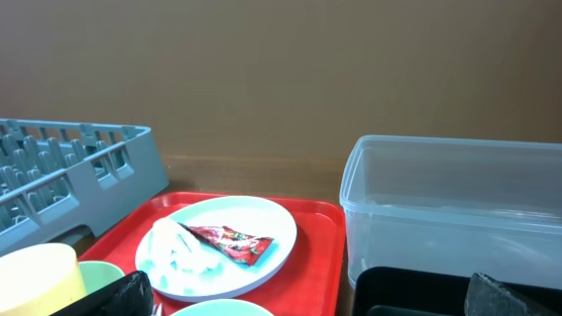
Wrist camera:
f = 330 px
How far the fingers are from the cup near (100, 273)? I need it in inches. Digits only.
Answer:
11.8
